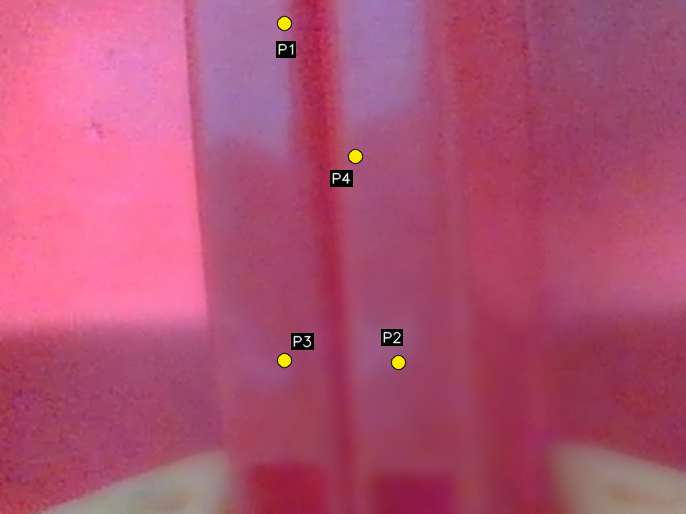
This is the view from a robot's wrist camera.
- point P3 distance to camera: 7 centimetres
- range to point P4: 7 centimetres
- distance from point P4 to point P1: 1 centimetre
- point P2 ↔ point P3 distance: 1 centimetre
